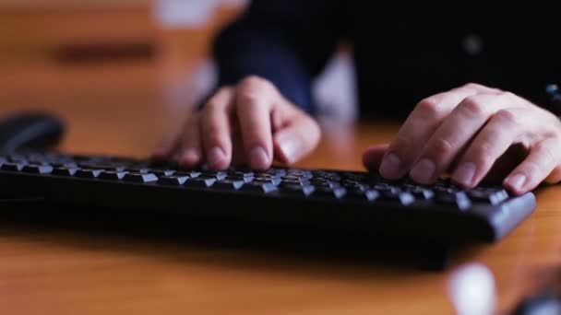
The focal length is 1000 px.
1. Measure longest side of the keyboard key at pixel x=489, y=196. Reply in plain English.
18 mm.
